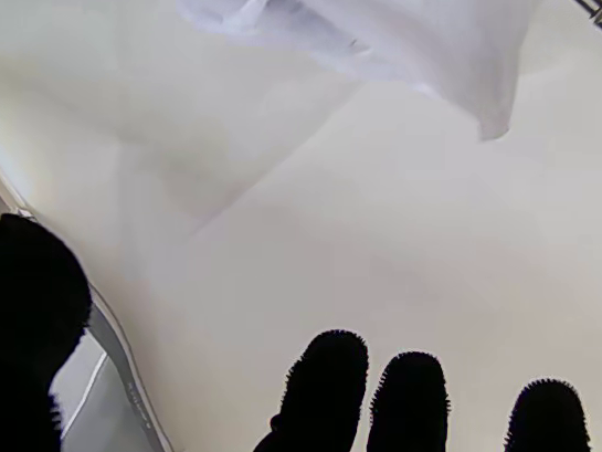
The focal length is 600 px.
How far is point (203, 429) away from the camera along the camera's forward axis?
520 mm

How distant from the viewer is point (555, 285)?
0.441 m

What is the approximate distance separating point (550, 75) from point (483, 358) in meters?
0.221

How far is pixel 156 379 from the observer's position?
21.26 inches

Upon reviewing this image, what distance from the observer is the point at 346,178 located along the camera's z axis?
50.2 centimetres

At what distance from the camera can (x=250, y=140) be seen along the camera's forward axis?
20.96 inches

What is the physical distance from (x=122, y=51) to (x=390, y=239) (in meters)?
0.321

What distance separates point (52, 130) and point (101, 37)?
0.104 metres

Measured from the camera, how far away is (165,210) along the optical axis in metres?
0.548

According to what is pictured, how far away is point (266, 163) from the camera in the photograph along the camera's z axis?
0.525m

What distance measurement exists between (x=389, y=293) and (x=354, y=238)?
0.175 ft

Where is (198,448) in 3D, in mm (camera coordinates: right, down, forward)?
(-90, 195, 521)

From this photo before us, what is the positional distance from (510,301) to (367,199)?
0.137 metres

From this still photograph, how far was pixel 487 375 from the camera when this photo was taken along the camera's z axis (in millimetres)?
449

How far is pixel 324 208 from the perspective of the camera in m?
0.505

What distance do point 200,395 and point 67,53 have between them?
1.187 ft

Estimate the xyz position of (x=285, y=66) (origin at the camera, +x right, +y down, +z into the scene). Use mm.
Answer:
(-13, -137, 532)

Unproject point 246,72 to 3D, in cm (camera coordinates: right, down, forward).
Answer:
(-4.8, -13.5, 54.2)
